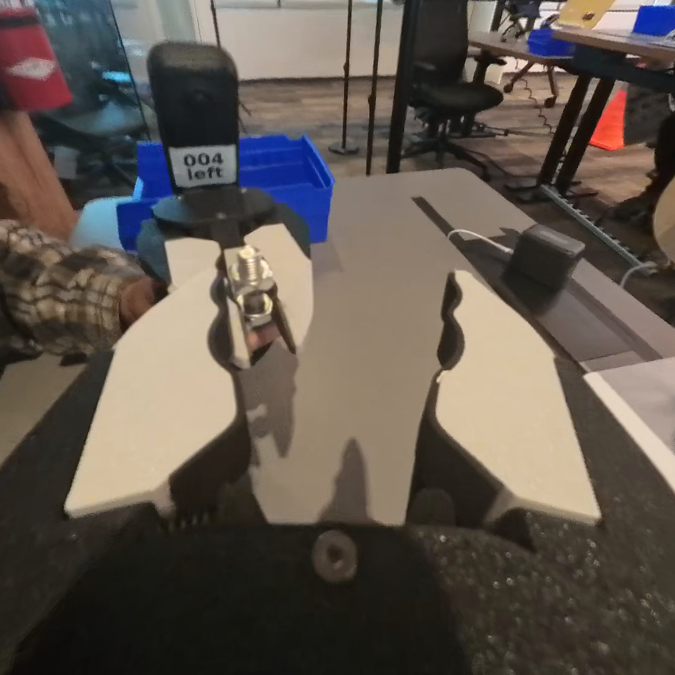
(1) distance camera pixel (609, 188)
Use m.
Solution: 2.437 metres
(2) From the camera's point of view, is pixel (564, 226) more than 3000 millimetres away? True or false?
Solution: False
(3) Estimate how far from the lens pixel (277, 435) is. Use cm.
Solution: 35.6 centimetres
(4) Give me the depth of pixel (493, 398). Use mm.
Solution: 79 millimetres
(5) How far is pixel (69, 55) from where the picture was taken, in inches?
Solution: 81.0 inches
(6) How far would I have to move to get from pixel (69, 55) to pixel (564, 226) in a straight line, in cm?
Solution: 307.0 centimetres
